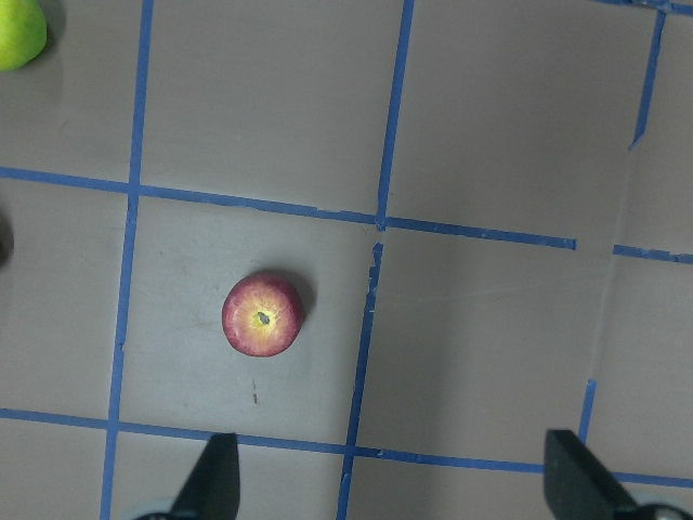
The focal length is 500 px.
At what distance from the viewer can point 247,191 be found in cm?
48.4

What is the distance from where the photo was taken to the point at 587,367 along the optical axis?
51.6 cm

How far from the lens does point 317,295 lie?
1.635ft

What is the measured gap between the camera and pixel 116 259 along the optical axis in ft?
1.597

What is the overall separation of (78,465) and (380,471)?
0.308 m

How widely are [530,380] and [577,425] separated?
7.2 centimetres

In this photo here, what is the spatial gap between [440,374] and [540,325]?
113 millimetres

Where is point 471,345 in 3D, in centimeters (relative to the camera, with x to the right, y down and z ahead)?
(12.4, 8.4, 50.9)

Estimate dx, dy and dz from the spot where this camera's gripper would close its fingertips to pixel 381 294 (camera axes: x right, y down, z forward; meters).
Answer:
(0.020, -0.025, 0.340)

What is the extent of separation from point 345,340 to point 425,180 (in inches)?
6.96

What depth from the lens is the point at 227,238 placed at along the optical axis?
48.9 centimetres

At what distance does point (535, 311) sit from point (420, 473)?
20.6 centimetres

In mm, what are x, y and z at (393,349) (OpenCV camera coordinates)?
(45, 88, 507)

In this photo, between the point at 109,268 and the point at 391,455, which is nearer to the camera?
the point at 109,268

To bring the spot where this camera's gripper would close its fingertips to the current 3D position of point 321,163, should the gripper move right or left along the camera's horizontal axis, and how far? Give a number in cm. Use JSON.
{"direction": "left", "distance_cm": 4.0}

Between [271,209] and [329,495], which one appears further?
[329,495]

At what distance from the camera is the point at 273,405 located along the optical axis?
20.04 inches

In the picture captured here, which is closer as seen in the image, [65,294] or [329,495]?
[65,294]

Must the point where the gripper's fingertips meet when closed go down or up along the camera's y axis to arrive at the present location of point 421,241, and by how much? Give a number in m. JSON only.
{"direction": "up", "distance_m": 0.078}

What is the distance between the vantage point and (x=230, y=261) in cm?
49.2

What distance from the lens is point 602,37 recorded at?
0.479 meters

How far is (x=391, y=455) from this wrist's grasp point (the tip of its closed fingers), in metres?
0.387

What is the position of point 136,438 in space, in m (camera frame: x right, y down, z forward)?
(-0.215, 0.178, 0.507)

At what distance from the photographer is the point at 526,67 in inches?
18.90

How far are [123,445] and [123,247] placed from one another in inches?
7.93
